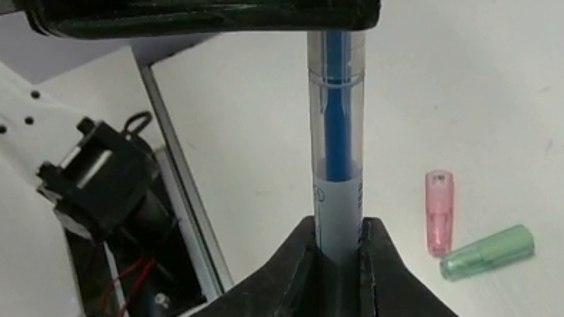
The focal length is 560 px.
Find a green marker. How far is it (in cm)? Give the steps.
Location: (511, 246)
Edges: (440, 269), (531, 238)
Span in the image = √((531 − 440)² + (269 − 238)²) = 96 px
Real span ≈ 8.3 cm
Distance from the camera = focal length × real span ÷ span in the image = 560 × 8.3 ÷ 96 = 48.4 cm
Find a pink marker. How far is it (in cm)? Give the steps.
Location: (439, 182)
Edges: (439, 170), (439, 256)
Span in the image = 256 − 170 = 86 px
Real span ≈ 8.4 cm
Distance from the camera = focal length × real span ÷ span in the image = 560 × 8.4 ÷ 86 = 54.7 cm
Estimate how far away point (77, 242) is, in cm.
57.4
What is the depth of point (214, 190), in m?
0.584
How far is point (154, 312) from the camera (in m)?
0.506
